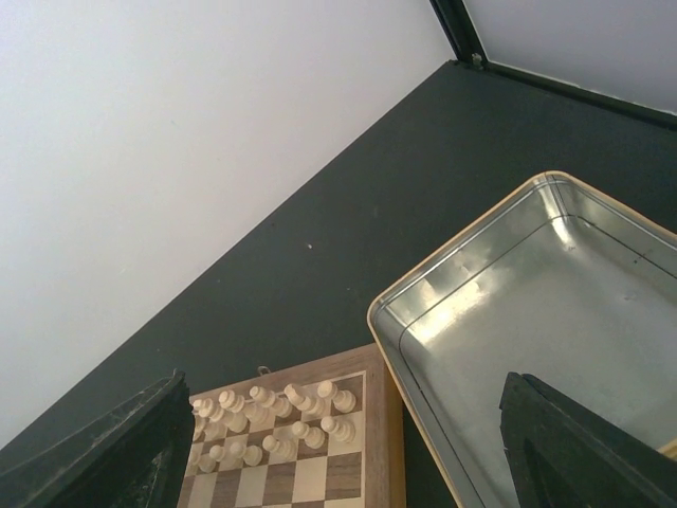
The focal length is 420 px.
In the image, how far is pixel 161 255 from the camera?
672 mm

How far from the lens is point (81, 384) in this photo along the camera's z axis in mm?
727

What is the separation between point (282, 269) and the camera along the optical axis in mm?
544

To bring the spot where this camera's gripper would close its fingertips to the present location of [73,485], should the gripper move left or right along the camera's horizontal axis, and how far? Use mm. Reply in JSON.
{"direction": "left", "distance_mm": 38}

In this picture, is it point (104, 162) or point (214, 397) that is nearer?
point (214, 397)

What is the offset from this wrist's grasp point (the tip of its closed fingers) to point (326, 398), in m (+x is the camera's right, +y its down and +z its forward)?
(-0.009, 0.074, 0.215)

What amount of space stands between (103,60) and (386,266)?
43.3cm

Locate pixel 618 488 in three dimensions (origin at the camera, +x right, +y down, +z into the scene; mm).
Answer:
(39, 32, 56)

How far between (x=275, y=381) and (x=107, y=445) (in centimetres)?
34.2

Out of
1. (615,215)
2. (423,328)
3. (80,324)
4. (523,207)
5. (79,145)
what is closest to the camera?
(615,215)

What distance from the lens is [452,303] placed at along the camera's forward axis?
348mm

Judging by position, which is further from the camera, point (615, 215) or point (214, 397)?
point (214, 397)

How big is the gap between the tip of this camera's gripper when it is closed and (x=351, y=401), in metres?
0.24

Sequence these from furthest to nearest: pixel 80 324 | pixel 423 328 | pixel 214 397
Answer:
pixel 80 324, pixel 214 397, pixel 423 328

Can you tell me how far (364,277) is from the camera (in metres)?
0.44

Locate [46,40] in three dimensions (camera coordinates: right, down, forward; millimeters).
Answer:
(-340, -253, 483)

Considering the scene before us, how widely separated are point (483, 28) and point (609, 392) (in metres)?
0.51

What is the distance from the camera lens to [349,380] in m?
0.34

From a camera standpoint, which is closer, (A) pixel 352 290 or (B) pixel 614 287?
(B) pixel 614 287

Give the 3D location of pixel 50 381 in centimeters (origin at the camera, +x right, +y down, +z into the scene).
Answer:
(-51.7, 23.0, 74.5)

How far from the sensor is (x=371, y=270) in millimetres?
439

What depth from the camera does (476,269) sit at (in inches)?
13.53

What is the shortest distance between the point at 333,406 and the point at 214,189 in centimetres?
42.0

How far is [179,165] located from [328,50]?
0.27 m

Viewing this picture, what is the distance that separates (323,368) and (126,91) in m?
0.44

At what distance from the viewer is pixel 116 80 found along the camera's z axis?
20.65 inches

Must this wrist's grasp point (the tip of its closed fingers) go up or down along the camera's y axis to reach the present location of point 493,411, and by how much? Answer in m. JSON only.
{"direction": "down", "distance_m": 0.074}
